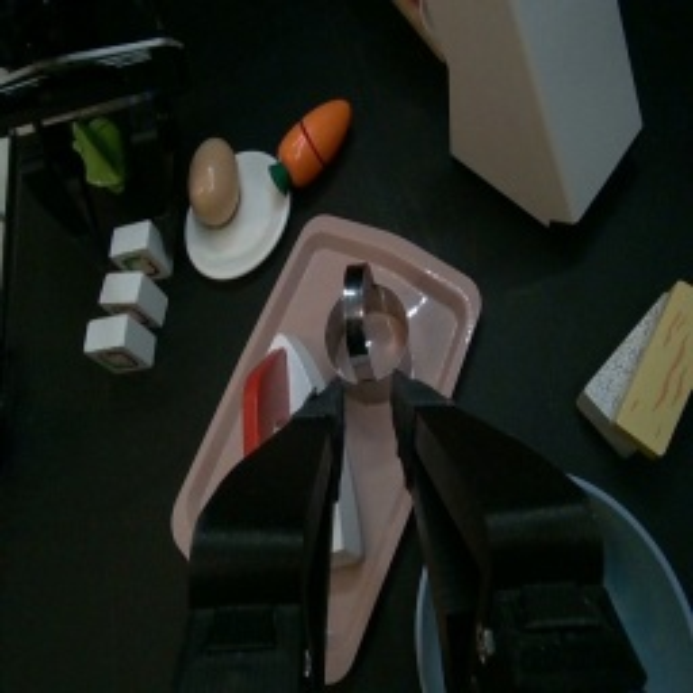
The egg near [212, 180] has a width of 4.8 cm.
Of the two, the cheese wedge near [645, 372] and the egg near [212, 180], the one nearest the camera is the cheese wedge.
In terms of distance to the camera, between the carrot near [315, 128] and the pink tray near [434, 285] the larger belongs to the carrot.
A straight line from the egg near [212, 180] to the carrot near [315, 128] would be 10.2 cm long.
